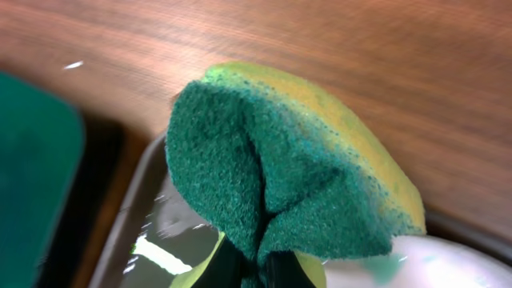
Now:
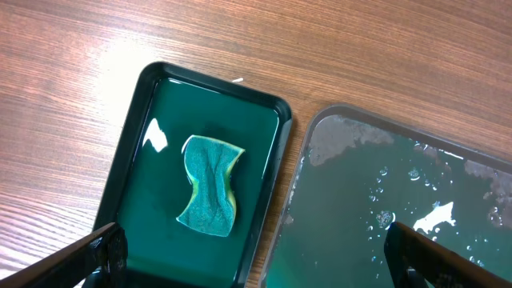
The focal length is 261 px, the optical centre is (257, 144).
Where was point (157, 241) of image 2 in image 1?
out of view
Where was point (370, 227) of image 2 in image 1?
out of view
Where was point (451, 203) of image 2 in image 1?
out of view
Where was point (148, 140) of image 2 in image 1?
out of view
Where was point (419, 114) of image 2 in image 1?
[438, 165]
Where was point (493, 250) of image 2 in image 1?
out of view
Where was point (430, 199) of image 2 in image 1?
out of view
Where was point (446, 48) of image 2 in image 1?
out of view
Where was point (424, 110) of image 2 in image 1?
[455, 156]
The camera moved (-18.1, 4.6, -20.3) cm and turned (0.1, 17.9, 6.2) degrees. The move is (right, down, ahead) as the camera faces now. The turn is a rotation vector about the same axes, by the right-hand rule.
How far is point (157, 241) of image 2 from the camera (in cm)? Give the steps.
In image 1: out of view, so can't triangulate
Depth ≈ 33.3 cm
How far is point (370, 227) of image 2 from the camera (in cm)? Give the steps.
In image 1: out of view, so can't triangulate
Depth ≈ 36.0 cm
